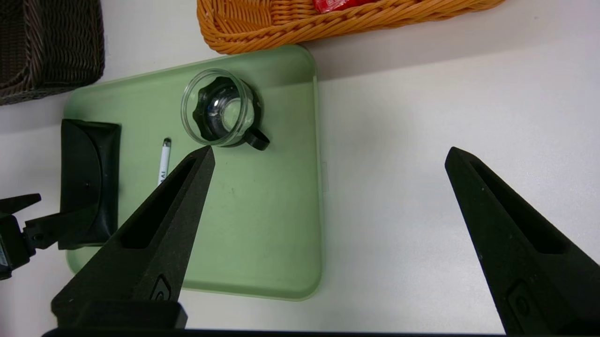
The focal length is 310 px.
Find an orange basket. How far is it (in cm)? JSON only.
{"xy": [280, 29], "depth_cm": 23.9}
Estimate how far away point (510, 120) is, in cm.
26.2
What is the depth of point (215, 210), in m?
0.356
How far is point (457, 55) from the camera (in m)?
0.277
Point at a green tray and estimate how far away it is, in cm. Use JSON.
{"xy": [255, 259], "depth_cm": 33.7}
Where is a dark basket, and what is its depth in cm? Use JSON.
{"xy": [50, 28], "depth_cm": 34.1}
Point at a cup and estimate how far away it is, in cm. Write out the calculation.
Pixel: (221, 109)
Opposite edges: (181, 104), (261, 111)
Size in the image = sqrt((261 - 181)^2 + (111 - 104)^2) = 80 px
Actual size ≈ 8.4 cm
Depth = focal length * actual size / size in the image = 310 * 8.4 / 80 = 32.5 cm
